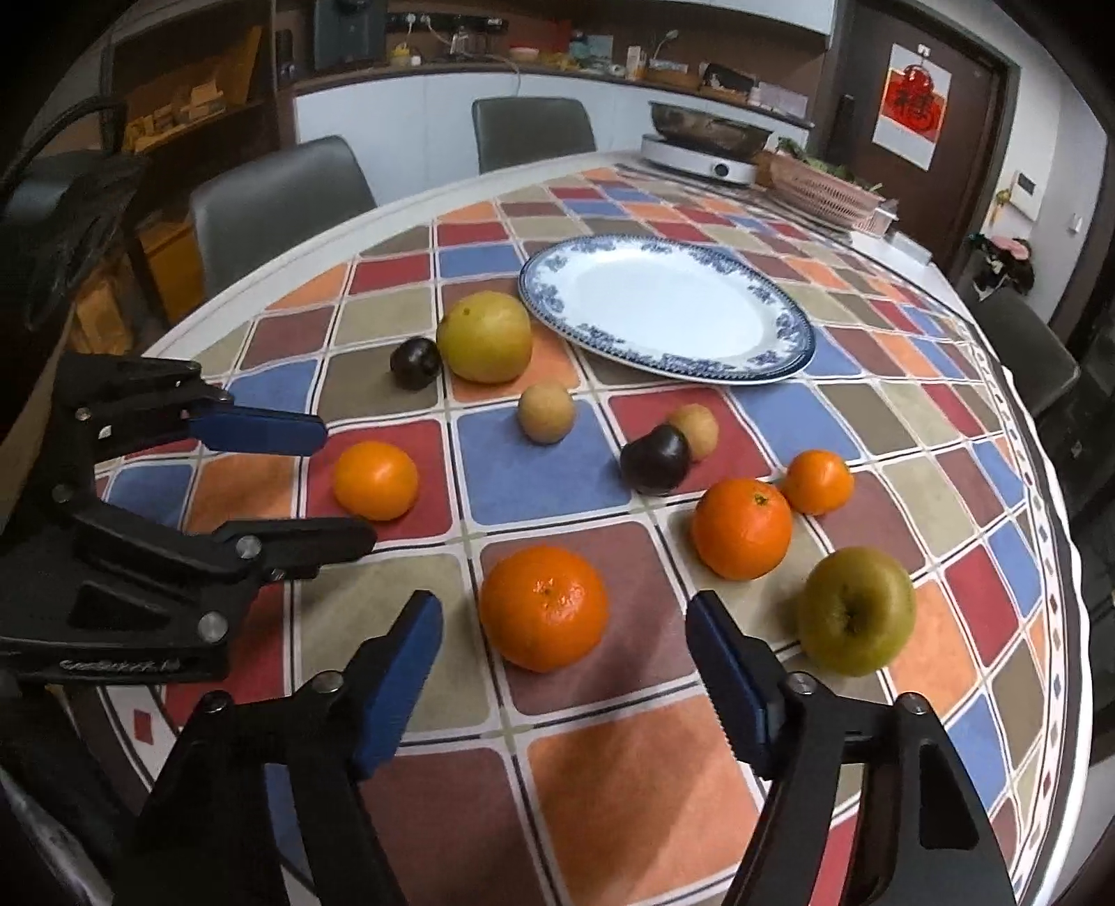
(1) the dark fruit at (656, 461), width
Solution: about 3.0cm
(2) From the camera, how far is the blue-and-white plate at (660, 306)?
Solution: about 27.7cm
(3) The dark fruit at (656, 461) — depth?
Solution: about 16.6cm
